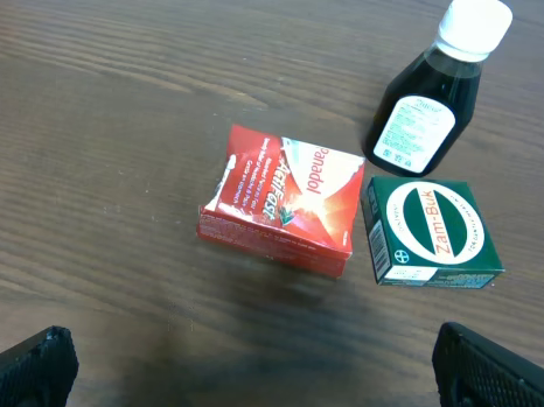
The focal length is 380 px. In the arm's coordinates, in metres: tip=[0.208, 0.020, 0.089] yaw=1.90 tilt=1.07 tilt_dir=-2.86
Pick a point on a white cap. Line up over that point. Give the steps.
White cap: at (478, 19)
Where the gripper would land: (223, 406)
Offset right in the picture ~ 0.115 m
Offset up in the picture ~ 0.158 m
Picture right, in the arm's axes = (cos(yaw), sin(yaw)) = (cos(1.90), sin(1.90)) = (-0.323, 0.946)
Picture up, in the arm's axes = (-sin(yaw), cos(yaw)) = (-0.946, -0.323)
Move = offset right * picture right + offset up * picture up = 0.115 * (-0.323, 0.946) + 0.158 * (-0.946, -0.323) = (-0.187, 0.058) m
Target = tip + move = (0.208, 0.020) + (-0.187, 0.058) = (0.021, 0.078) m
Distance to move = sqrt((-0.187)**2 + 0.058**2) = 0.196 m
Lined up to begin with (within 0.02 m)? 0.196 >= 0.02, so no
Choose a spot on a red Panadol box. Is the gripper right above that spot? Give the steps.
Red Panadol box: at (280, 210)
Where the gripper would land: (223, 406)
Offset right in the picture ~ 0.026 m
Offset up in the picture ~ 0.092 m
Picture right, in the arm's axes = (cos(yaw), sin(yaw)) = (cos(1.90), sin(1.90)) = (-0.323, 0.946)
Picture up, in the arm's axes = (-sin(yaw), cos(yaw)) = (-0.946, -0.323)
Move = offset right * picture right + offset up * picture up = 0.026 * (-0.323, 0.946) + 0.092 * (-0.946, -0.323) = (-0.095, -0.005) m
Target = tip + move = (0.208, 0.020) + (-0.095, -0.005) = (0.113, 0.015) m
Distance to move = sqrt((-0.095)**2 + (-0.005)**2) = 0.095 m
Lined up (within 0.02 m)? 0.095 >= 0.02, so no
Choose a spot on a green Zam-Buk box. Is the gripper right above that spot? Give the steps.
Green Zam-Buk box: at (431, 239)
Where the gripper would land: (223, 406)
Offset right in the picture ~ 0.113 m
Offset up in the picture ~ 0.082 m
Picture right, in the arm's axes = (cos(yaw), sin(yaw)) = (cos(1.90), sin(1.90)) = (-0.323, 0.946)
Picture up, in the arm's axes = (-sin(yaw), cos(yaw)) = (-0.946, -0.323)
Move = offset right * picture right + offset up * picture up = 0.113 * (-0.323, 0.946) + 0.082 * (-0.946, -0.323) = (-0.114, 0.080) m
Target = tip + move = (0.208, 0.020) + (-0.114, 0.080) = (0.094, 0.100) m
Distance to move = sqrt((-0.114)**2 + 0.080**2) = 0.139 m
Lined up (within 0.02 m)? 0.139 >= 0.02, so no
